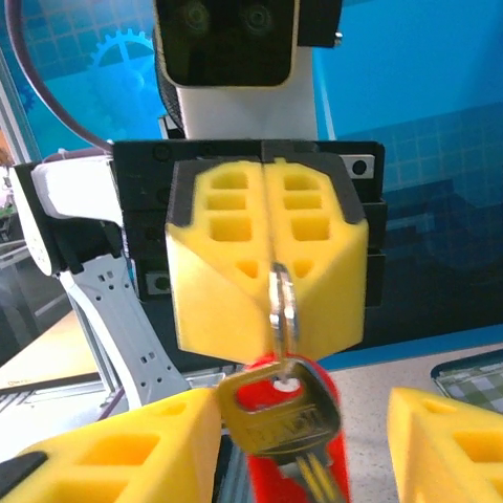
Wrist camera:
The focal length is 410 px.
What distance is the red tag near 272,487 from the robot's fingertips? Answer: 1.8 cm.
